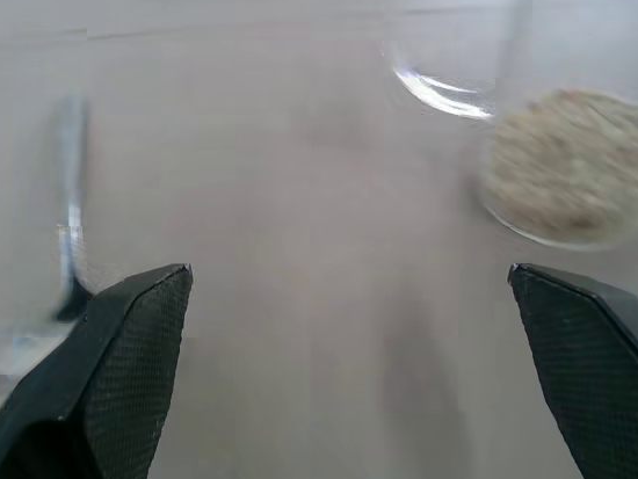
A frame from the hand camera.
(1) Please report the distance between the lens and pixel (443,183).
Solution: approx. 168 mm
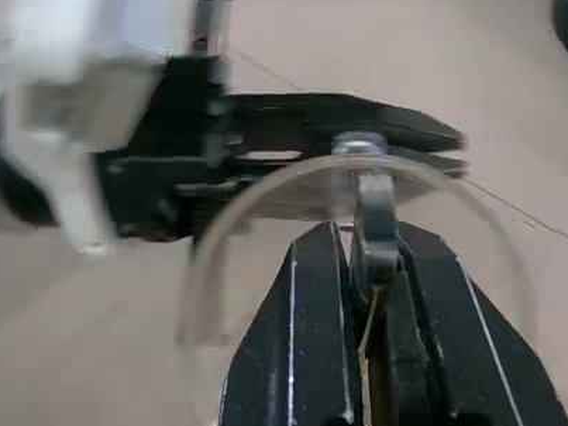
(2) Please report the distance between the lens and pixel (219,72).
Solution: approx. 160 mm
